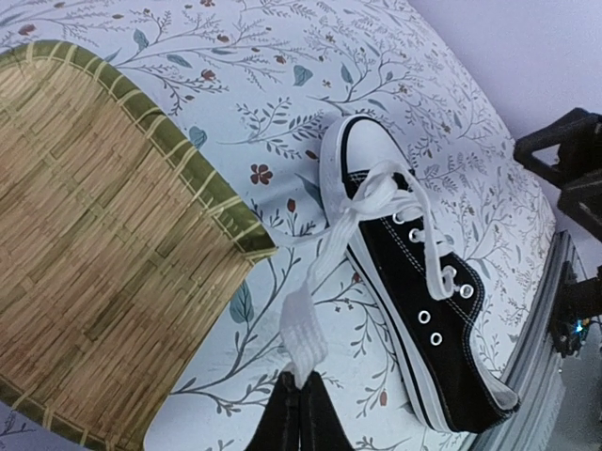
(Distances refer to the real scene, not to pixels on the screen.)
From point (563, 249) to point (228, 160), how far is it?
617 millimetres

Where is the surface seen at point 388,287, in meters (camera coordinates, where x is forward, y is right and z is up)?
(0.195, 0.057, -0.042)

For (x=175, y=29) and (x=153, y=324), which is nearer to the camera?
(x=153, y=324)

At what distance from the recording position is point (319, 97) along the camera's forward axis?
0.888ft

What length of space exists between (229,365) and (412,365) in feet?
0.390

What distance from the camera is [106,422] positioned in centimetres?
9.7

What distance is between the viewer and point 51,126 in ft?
0.468

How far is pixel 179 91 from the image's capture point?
0.676 feet

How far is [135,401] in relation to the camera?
0.355 ft

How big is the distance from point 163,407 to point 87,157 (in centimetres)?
13.9

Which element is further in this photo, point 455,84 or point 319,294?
point 455,84

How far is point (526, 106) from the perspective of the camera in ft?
1.615

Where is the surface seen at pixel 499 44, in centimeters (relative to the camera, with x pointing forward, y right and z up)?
(48.0, 39.5, 34.7)

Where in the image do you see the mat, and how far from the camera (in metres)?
(95,236), 0.138 metres

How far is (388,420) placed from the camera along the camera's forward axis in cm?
18.5

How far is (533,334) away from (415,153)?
275 millimetres

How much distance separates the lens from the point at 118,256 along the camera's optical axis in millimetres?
137

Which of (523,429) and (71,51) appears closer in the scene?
(71,51)
